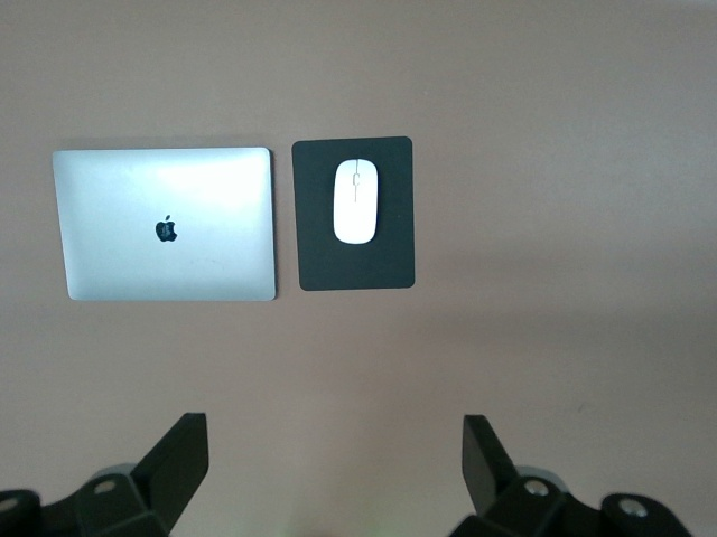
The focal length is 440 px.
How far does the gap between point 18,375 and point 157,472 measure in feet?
2.368

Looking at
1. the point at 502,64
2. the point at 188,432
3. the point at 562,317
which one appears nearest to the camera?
the point at 188,432

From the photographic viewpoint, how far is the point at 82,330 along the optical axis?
64.1 centimetres

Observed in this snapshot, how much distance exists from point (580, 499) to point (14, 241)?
933 millimetres

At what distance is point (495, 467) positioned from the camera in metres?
0.116

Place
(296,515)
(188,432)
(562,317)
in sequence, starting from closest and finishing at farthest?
(188,432) < (562,317) < (296,515)

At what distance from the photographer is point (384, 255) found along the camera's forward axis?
614mm

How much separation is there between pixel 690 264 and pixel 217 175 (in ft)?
2.205

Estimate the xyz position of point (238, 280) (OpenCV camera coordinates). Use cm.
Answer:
(-17.6, 1.0, 61.7)

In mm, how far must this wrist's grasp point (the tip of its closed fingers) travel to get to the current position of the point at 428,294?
471

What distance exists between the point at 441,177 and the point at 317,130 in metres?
0.181

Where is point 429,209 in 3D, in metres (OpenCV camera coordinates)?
(0.094, -0.088, 0.603)

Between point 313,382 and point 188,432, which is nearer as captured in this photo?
point 188,432

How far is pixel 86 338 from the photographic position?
0.643 meters

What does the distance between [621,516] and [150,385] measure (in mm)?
685

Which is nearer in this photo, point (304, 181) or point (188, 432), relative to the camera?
point (188, 432)

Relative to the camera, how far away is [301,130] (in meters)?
0.588

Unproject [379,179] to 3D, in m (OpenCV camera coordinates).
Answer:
(0.024, -0.129, 0.596)

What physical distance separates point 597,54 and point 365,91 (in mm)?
308

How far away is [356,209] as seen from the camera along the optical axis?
23.14 inches

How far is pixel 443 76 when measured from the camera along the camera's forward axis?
22.57 inches

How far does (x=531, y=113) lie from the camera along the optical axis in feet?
1.899

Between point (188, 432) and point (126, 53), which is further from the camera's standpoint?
point (126, 53)

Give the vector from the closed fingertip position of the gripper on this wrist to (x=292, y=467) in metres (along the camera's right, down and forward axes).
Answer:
(-0.097, 0.239, 0.507)

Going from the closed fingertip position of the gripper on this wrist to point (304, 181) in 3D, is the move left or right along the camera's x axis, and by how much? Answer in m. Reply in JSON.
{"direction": "left", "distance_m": 0.069}

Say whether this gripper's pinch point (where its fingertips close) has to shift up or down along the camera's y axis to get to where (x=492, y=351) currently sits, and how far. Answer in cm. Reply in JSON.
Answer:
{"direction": "down", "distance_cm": 5.3}

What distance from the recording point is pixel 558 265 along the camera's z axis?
612 millimetres
